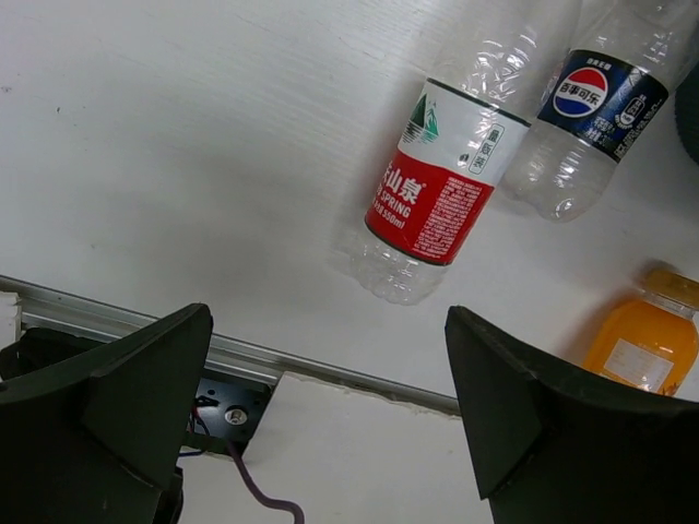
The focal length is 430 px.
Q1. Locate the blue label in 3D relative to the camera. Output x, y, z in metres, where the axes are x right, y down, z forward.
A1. [0.138, -0.087, 0.224]

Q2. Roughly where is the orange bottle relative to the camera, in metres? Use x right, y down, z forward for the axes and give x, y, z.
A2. [0.225, 0.058, 0.312]

